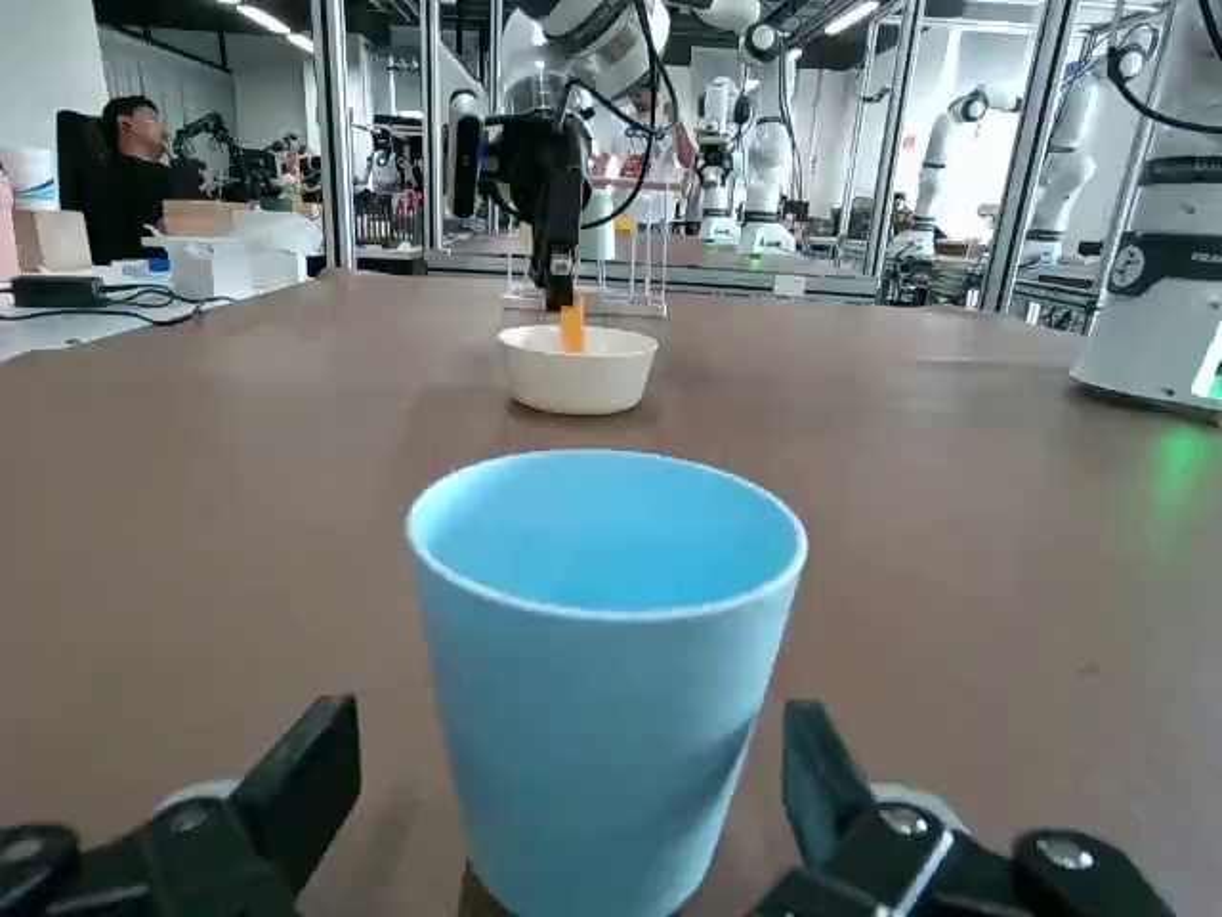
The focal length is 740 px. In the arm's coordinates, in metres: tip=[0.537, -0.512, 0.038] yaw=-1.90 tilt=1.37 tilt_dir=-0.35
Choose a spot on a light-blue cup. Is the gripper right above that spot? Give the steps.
Light-blue cup: at (606, 669)
Where the gripper would land: (570, 864)
Gap right in the picture ≈ 0.006 m
Gap up in the picture ≈ -0.031 m (measured in the arm's xy plane; from this camera angle, the point appears above the landing spot)
Picture right, in the arm's axes = (cos(yaw), sin(yaw)) = (cos(-1.90), sin(-1.90)) = (-0.323, -0.946)
Picture up, in the arm's axes = (-sin(yaw), cos(yaw)) = (0.946, -0.323)
Move = gap right × picture right + gap up × picture up = 0.006 × (-0.323, -0.946) + (-0.031) × (0.946, -0.323) = (-0.031, 0.004) m
Goal = tip + move = (0.537, -0.512) + (-0.031, 0.004) = (0.506, -0.508) m
Length of the move = √((-0.031)² + 0.004²) = 0.031 m
Lined up (within 0.02 m)? 0.031 ≥ 0.02, so no
